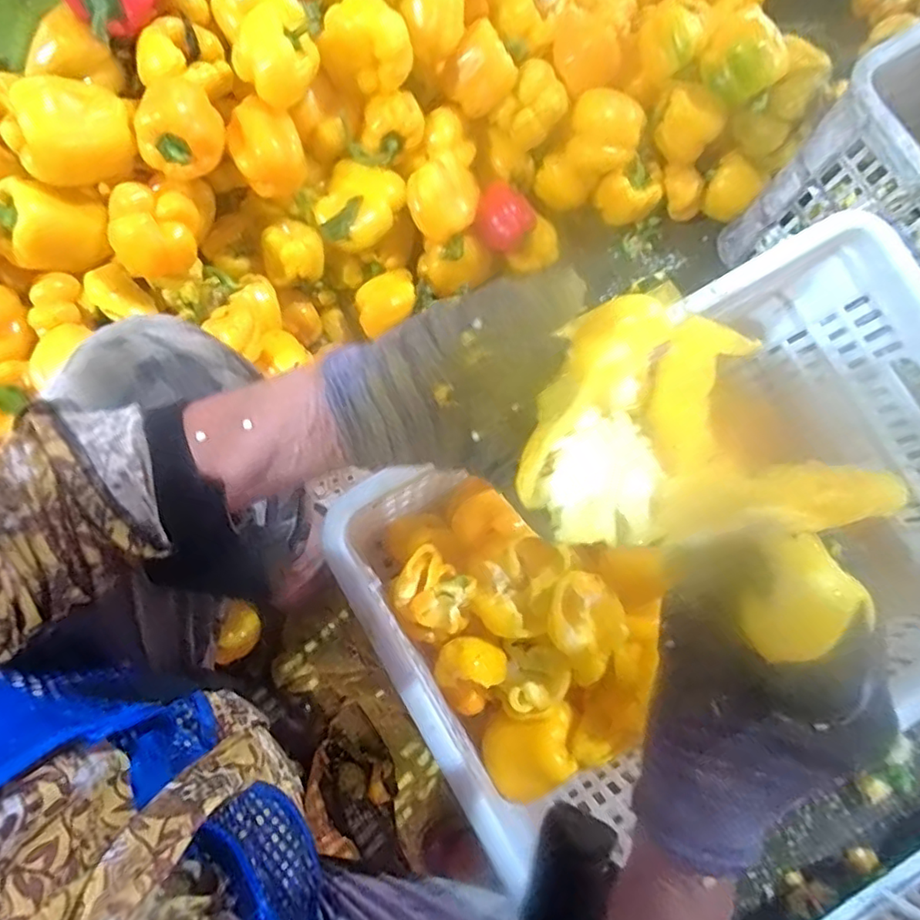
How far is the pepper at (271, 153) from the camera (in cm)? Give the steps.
Edges: (244, 98), (291, 196)
Real span: about 11.2 cm
Apparent span = sqrt((291 - 244)^2 + (196 - 98)^2) = 109 px
Focal length: about 610 px
Depth = focal length * real span / apparent span = 610 * 11.2 / 109 = 62.7 cm
